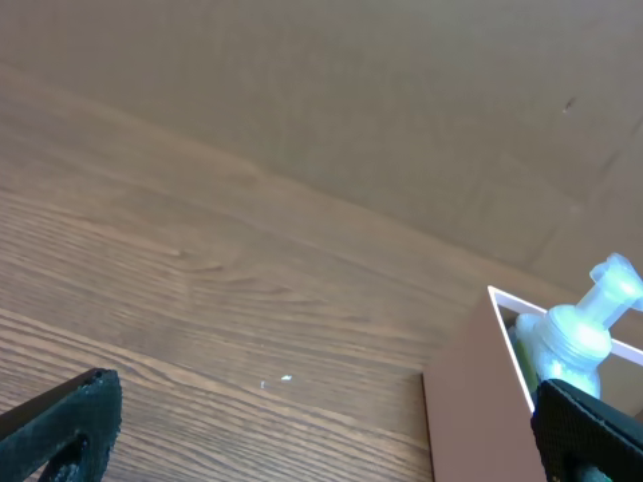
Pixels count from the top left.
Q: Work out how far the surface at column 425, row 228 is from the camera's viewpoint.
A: 64.1cm
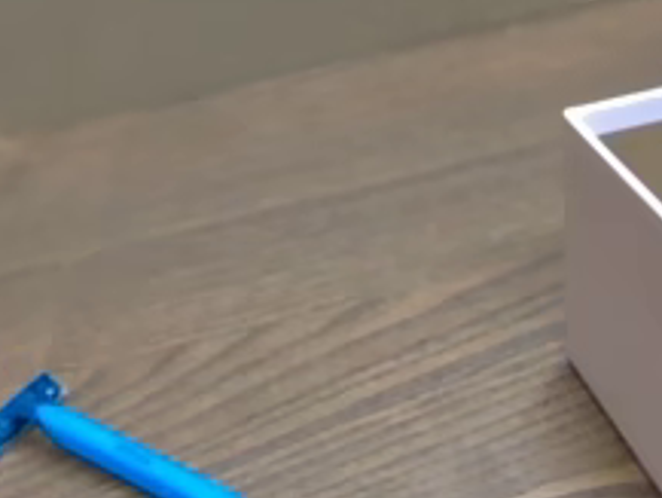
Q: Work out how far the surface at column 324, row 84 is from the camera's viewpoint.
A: 60.1cm
